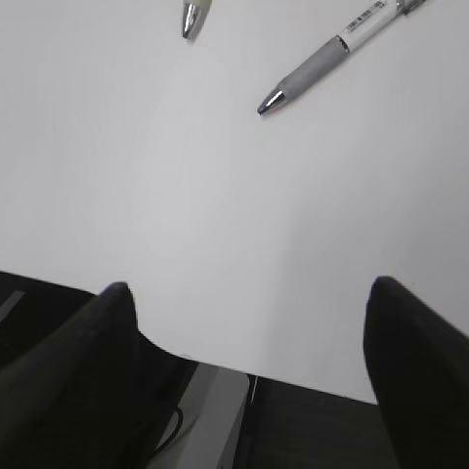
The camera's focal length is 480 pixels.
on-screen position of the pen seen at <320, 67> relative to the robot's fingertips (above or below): Above.
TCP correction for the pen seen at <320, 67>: Right: 3.7 cm; up: 4.2 cm.
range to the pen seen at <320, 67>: 23.8 cm.
